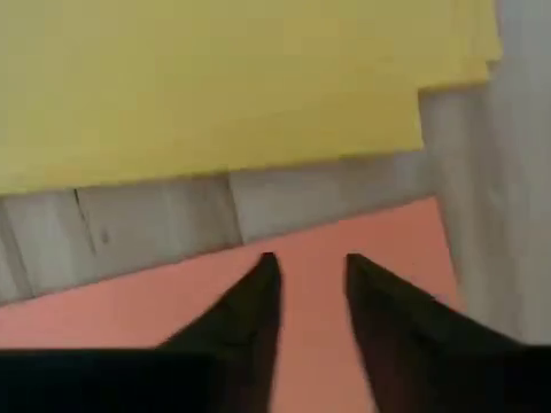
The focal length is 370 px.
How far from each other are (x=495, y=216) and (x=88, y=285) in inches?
7.03

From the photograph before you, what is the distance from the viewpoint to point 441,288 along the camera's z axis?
0.145 meters

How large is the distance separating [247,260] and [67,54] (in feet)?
0.387

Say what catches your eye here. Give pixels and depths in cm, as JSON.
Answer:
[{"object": "yellow sheet", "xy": [170, 79], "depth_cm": 15.3}]

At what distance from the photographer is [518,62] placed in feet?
0.431

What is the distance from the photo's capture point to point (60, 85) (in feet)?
0.535

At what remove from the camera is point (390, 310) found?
0.235 ft

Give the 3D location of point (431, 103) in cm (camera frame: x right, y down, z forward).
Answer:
(5.9, -3.9, 13.8)

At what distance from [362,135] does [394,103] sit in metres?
0.017

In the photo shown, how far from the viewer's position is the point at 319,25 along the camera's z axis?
0.460 ft

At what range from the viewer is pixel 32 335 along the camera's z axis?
18.4 cm

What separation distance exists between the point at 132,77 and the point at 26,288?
116mm

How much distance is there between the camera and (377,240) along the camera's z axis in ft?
0.485

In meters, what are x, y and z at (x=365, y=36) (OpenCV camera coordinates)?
(0.034, -0.064, 0.138)

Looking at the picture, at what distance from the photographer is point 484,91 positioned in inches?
5.30

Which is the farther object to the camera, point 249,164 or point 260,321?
point 249,164

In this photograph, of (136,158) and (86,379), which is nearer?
(86,379)

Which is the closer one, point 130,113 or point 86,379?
point 86,379
